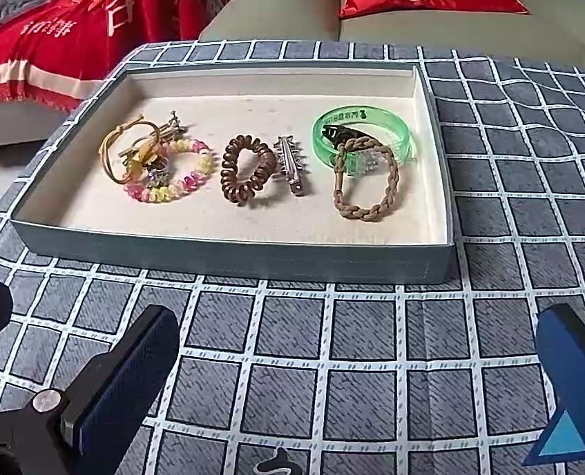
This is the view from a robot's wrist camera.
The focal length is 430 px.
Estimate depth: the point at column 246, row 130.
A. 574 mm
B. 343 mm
B
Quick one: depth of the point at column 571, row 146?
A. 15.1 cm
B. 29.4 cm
B
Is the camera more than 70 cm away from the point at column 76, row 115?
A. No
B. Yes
A
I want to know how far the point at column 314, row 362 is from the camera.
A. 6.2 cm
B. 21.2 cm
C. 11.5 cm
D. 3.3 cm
B
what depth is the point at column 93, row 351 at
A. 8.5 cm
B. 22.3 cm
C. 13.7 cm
B
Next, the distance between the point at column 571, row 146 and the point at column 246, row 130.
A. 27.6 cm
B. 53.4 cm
A
